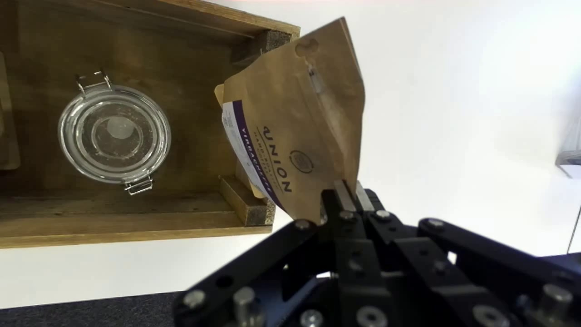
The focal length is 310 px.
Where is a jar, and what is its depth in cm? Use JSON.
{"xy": [114, 125], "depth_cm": 29.1}
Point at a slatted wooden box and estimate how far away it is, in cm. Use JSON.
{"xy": [170, 46], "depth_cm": 38.7}
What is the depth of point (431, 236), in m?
0.116
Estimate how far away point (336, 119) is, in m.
0.158
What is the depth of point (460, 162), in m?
0.651
